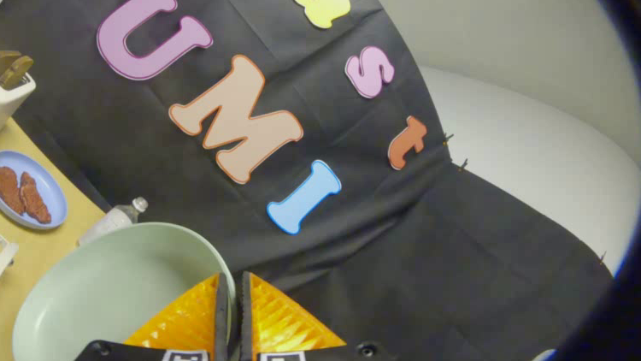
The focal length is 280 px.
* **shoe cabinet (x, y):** No shoe cabinet in this image
* **3D distance between the spot at 363,258 and the spot at 33,210:** 120.4 cm
* **the spot at 350,108 camera distance:** 99.5 cm
